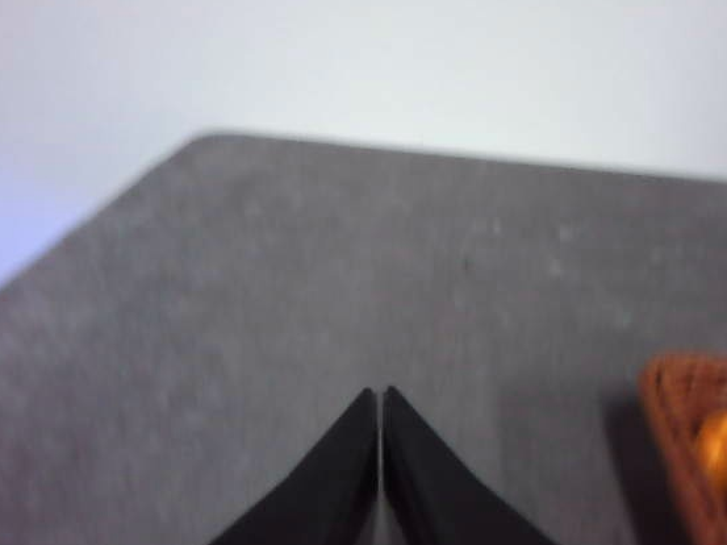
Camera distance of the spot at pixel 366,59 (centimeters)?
About 72.2 centimeters.

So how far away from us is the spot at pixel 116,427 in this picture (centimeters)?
About 34.7 centimeters.

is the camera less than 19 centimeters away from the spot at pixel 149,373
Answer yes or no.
No.

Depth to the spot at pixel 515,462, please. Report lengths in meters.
About 0.335 meters.

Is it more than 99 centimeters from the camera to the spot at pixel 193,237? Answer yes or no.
No.

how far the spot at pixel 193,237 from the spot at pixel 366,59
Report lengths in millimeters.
About 331 millimeters.

